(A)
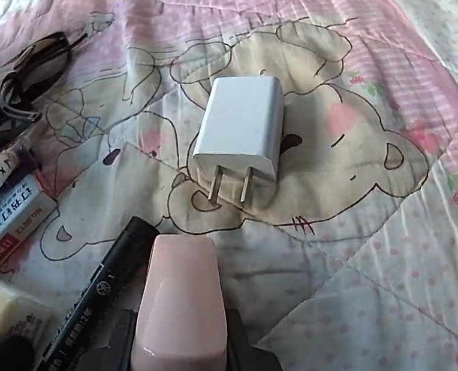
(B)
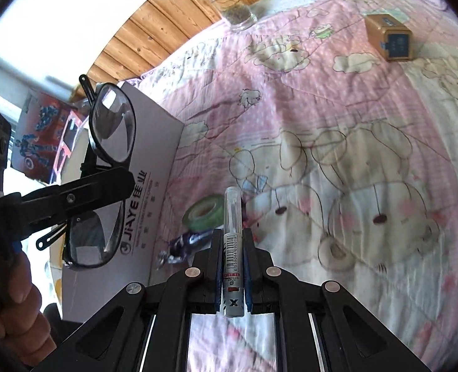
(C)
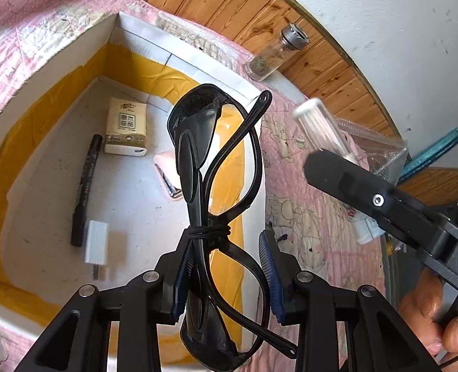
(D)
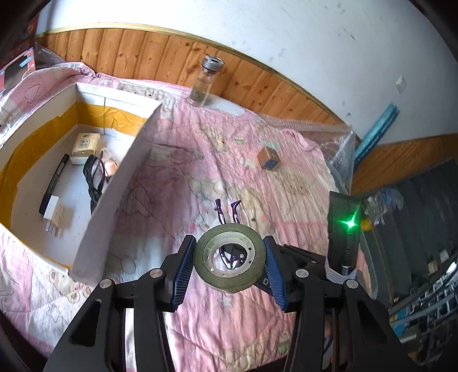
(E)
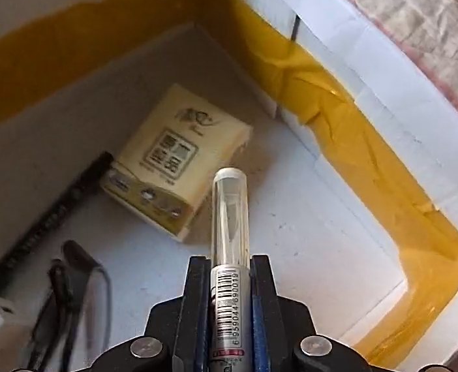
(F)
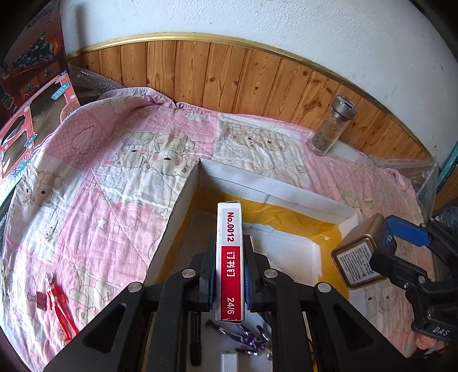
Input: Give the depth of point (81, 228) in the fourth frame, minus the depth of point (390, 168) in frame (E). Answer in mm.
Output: 38 mm
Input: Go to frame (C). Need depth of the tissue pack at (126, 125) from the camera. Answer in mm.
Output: approximately 241 mm
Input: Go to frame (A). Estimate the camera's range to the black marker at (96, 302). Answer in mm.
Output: approximately 129 mm
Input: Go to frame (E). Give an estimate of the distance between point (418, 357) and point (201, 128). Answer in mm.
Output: approximately 158 mm
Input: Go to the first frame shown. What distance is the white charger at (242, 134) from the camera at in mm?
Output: approximately 140 mm
